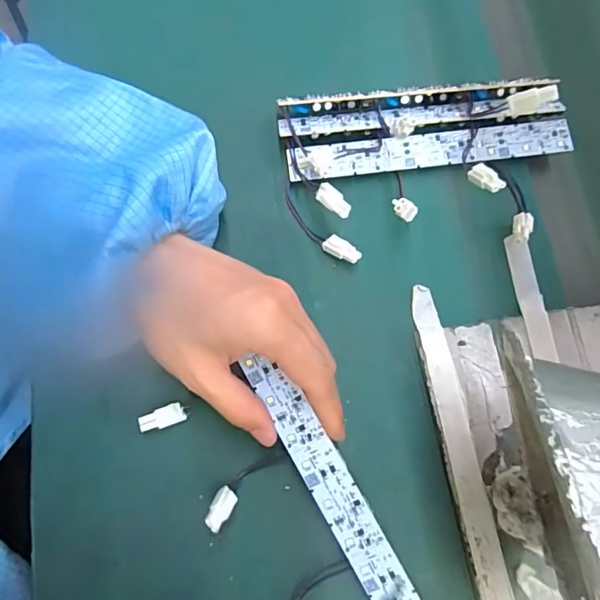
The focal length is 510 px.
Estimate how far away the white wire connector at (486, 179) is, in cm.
30.1
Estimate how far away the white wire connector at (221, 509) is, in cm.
27.9
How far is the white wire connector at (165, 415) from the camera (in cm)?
30.3
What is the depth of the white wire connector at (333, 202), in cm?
30.4
